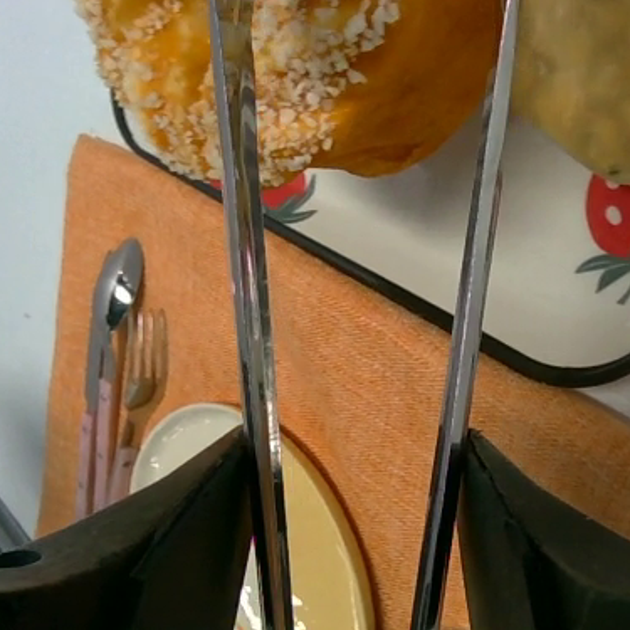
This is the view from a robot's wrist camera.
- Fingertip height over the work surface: 117 millimeters
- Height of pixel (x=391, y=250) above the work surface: 0 millimeters
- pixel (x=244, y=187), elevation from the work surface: 144 millimeters
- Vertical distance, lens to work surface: 224 millimeters
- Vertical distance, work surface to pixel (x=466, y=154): 0 millimeters
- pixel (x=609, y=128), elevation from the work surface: 43 millimeters
